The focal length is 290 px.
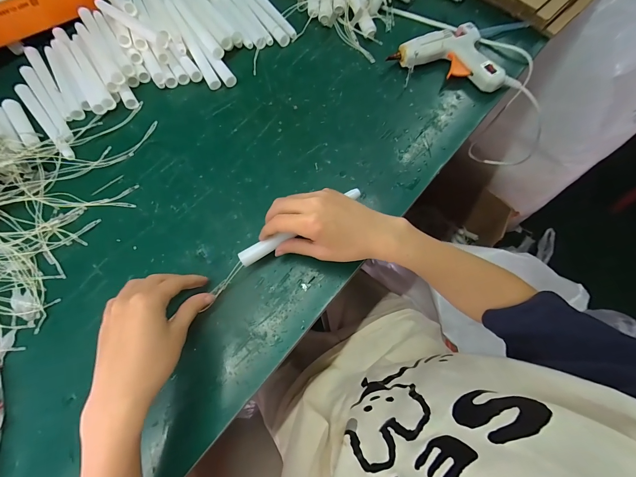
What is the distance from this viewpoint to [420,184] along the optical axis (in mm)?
354

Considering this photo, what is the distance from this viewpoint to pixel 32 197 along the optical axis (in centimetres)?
36.6

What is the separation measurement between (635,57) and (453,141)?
1.423 feet

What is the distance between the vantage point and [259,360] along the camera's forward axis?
308mm

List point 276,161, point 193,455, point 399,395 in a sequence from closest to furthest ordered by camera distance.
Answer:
point 193,455 < point 399,395 < point 276,161

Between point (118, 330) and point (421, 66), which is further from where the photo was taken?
point (421, 66)

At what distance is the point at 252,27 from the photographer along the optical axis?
0.424 m

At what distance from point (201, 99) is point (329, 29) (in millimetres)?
219

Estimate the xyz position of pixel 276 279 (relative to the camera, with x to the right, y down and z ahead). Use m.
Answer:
(-0.048, 0.046, 0.330)

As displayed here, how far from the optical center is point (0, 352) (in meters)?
0.318

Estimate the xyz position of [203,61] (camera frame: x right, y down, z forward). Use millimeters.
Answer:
(-160, -247, 403)

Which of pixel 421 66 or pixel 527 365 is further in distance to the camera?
pixel 421 66

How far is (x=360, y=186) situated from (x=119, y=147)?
32.9cm

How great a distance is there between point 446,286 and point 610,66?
0.568 meters

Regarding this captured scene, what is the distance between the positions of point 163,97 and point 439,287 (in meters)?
0.447

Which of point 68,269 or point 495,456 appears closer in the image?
point 495,456

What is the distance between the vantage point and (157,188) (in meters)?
0.372

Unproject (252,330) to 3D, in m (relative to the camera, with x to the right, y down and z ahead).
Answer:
(-0.071, 0.101, 0.314)

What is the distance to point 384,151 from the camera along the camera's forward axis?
36.9 cm

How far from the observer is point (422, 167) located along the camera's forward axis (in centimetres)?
35.8

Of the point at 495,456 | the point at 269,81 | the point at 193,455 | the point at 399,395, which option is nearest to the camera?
the point at 495,456

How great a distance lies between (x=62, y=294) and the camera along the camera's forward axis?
337 mm

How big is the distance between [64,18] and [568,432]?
0.734 metres
